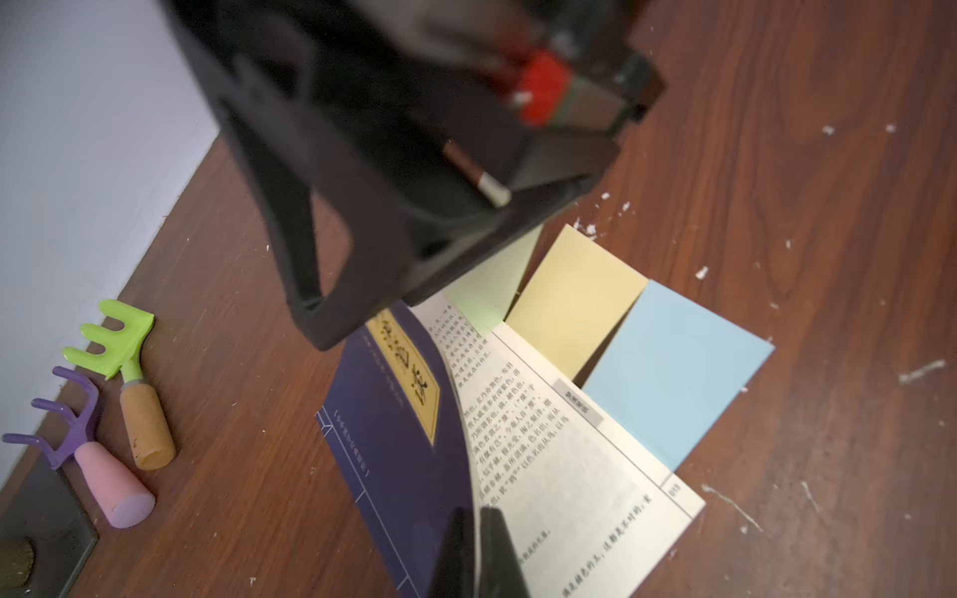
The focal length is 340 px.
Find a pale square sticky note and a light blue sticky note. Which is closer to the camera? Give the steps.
Pale square sticky note: pixel (583, 289), depth ≈ 20.0 cm
Light blue sticky note: pixel (676, 366), depth ≈ 17.3 cm
Depths: 17.3 < 20.0
Closer: light blue sticky note
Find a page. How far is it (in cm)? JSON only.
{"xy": [593, 518], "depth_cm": 16.5}
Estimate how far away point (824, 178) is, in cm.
17.7
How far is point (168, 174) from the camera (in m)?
0.424
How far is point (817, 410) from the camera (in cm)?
15.0
